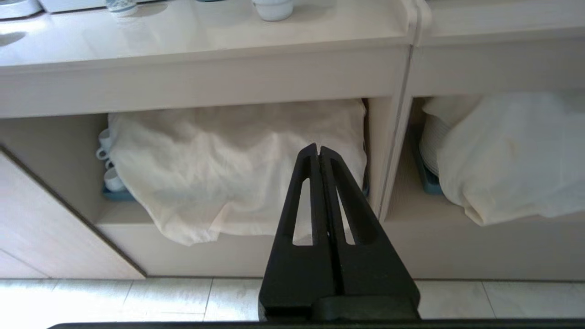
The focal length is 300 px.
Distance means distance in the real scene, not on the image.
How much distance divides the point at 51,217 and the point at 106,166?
19.6 centimetres

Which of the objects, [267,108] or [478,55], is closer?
[478,55]

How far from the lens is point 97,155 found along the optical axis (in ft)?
2.920

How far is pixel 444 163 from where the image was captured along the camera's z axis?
73.1cm

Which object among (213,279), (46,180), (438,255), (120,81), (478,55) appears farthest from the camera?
(213,279)

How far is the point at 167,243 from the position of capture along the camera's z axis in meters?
0.930

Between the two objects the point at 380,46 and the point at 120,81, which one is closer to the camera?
the point at 380,46

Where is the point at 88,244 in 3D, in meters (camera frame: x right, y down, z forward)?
(-0.649, 0.250, 0.937)

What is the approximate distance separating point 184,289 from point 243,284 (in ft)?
0.753

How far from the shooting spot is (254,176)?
2.551ft

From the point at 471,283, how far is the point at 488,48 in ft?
2.970

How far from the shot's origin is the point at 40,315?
112.8cm

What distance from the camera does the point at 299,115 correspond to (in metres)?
0.763

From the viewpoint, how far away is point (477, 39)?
1.371 feet

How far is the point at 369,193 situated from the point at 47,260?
44.67 inches

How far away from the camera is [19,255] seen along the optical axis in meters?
1.028

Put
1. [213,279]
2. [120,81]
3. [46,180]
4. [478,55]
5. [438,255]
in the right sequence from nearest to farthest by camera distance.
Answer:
1. [478,55]
2. [120,81]
3. [46,180]
4. [438,255]
5. [213,279]

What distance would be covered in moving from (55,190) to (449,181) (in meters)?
1.004

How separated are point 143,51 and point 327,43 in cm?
29.0

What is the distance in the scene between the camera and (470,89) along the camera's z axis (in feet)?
1.588

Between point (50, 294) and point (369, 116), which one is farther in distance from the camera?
point (50, 294)

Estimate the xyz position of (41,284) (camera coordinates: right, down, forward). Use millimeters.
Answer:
(-1021, 483, 1201)

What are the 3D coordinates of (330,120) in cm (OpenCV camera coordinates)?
(9.3, -11.5, 75.7)
